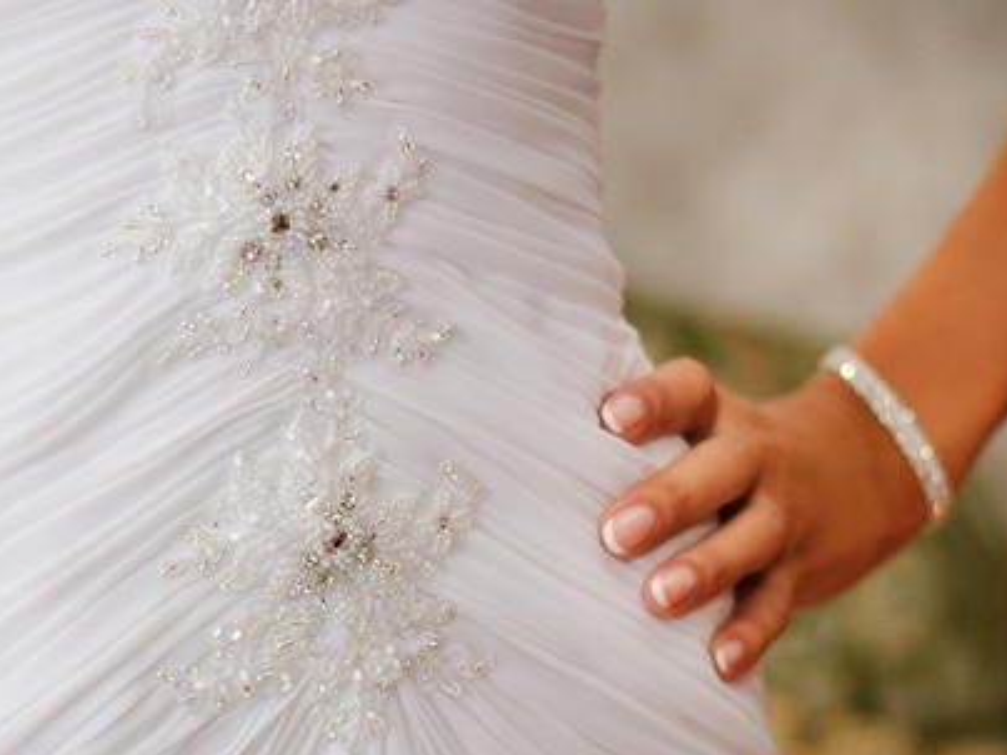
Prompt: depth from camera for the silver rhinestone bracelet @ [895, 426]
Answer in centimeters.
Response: I'd estimate 76.9 cm.

